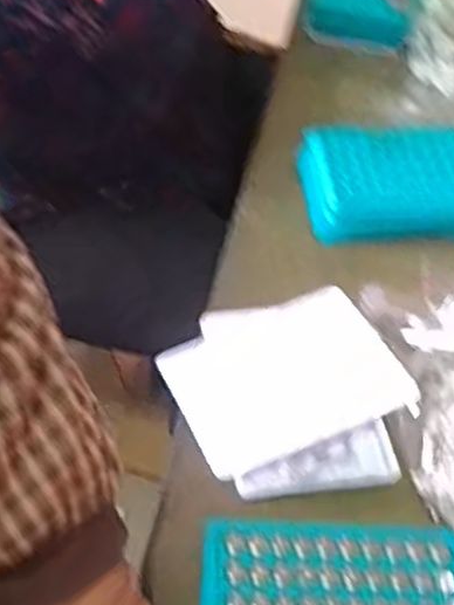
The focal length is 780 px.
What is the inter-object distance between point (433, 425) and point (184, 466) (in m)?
0.147

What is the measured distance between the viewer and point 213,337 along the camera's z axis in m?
0.507

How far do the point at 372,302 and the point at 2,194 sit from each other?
399 millimetres

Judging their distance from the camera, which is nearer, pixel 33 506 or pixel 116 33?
pixel 33 506

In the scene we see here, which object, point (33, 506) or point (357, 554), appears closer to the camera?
point (33, 506)

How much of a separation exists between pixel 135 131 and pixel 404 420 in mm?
412

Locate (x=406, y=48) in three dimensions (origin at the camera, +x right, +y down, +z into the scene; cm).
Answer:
(16.5, -23.6, 76.4)

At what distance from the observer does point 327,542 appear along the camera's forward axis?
40.4 centimetres

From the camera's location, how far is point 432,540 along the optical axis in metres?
0.412

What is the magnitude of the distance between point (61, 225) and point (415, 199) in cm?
34.8

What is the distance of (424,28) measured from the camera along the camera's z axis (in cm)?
78.6

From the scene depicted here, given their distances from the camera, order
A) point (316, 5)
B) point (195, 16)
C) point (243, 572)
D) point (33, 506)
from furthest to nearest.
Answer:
1. point (195, 16)
2. point (316, 5)
3. point (243, 572)
4. point (33, 506)

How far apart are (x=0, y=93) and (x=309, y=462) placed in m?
0.445

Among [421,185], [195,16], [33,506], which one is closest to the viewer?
[33,506]

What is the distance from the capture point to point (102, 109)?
0.735 m

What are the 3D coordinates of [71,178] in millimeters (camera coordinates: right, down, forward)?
(-151, -120, 758)

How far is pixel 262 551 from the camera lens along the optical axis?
1.299ft

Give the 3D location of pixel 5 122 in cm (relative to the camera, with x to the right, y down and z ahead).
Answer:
(-20.4, -16.5, 71.2)

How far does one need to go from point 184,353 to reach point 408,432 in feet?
0.469

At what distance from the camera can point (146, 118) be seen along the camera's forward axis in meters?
0.759

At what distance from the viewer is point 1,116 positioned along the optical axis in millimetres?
708

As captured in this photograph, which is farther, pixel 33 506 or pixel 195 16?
pixel 195 16

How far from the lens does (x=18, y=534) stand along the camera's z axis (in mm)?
312
